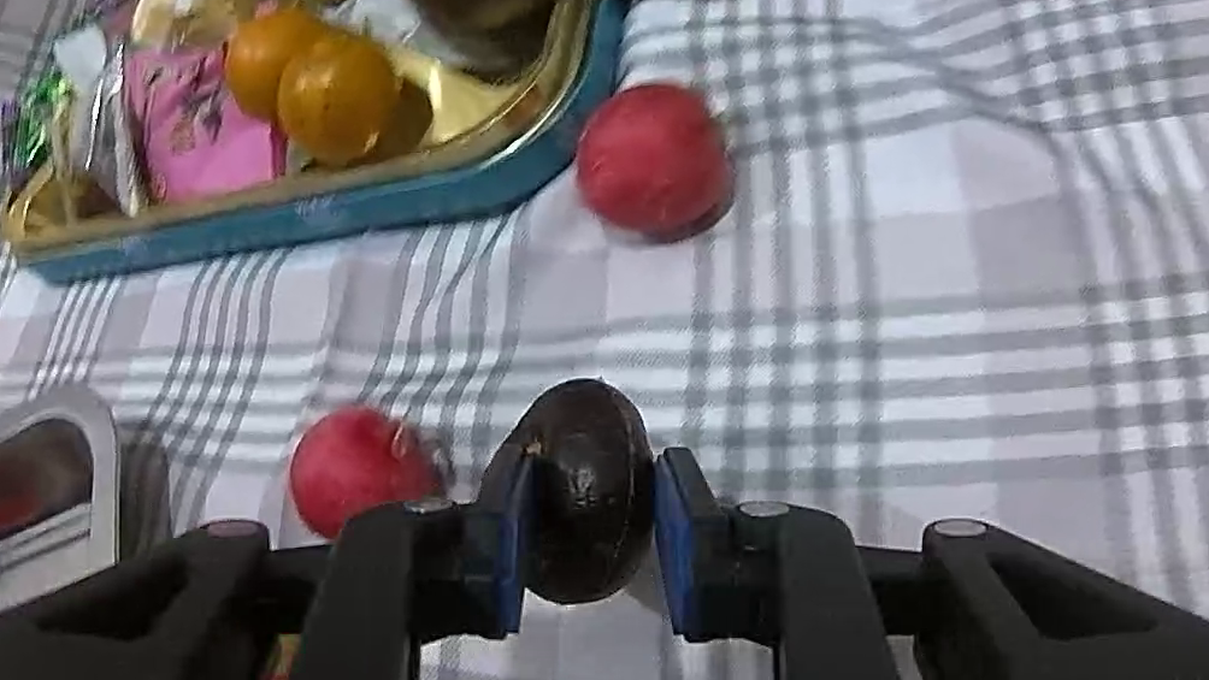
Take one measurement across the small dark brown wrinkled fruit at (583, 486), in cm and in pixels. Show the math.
Actual size ~ 3.5 cm
Endpoints: (566, 383), (602, 597)
Size in the image = sqrt((602 - 566)**2 + (597 - 383)**2) = 217 px
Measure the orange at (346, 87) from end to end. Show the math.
Actual size ~ 3.7 cm
Endpoints: (300, 145), (379, 47)
Size in the image = sqrt((379 - 300)**2 + (145 - 47)**2) = 126 px
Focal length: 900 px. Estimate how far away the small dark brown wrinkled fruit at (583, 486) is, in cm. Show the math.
Depth = focal length * actual size / size in the image = 900 * 3.5 / 217 = 14.5 cm
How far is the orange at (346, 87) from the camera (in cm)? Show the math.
Depth = focal length * actual size / size in the image = 900 * 3.7 / 126 = 26.4 cm
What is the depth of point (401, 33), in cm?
29.7
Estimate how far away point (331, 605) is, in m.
0.072
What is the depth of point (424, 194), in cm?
26.5
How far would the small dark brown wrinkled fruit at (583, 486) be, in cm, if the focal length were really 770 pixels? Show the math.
Depth = focal length * actual size / size in the image = 770 * 3.5 / 217 = 12.4 cm
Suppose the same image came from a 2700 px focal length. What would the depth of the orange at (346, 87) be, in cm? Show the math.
Depth = focal length * actual size / size in the image = 2700 * 3.7 / 126 = 79.3 cm
